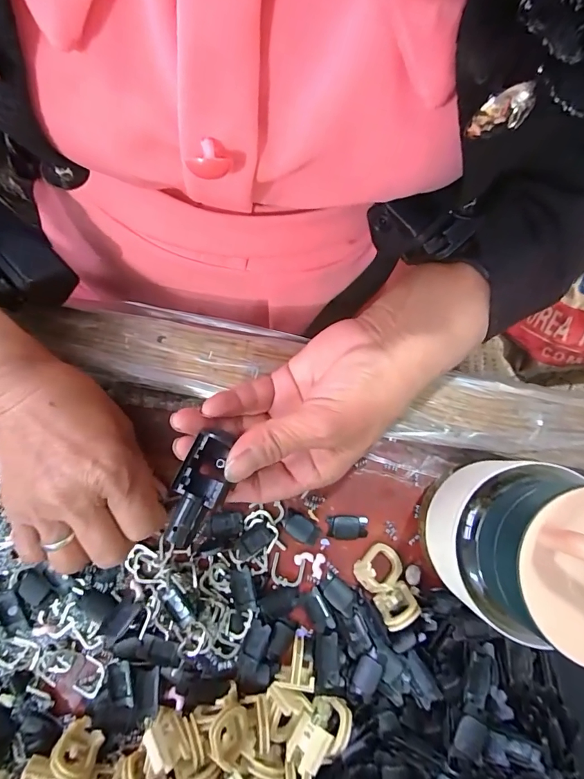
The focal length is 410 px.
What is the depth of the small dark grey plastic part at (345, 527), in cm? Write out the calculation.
Opposite edges: (327, 525), (367, 525)
Physical size ≈ 2.4 cm
Size in the image = 367 − 327 = 40 px
Distance from the camera = focal length × physical size / size in the image = 410 × 2.4 / 40 = 24.6 cm
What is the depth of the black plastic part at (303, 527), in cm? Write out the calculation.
Opposite edges: (283, 517), (318, 537)
Physical size ≈ 2.4 cm
Size in the image = √((318 − 283)² + (537 − 517)²) = 40 px
Distance from the camera = focal length × physical size / size in the image = 410 × 2.4 / 40 = 24.6 cm
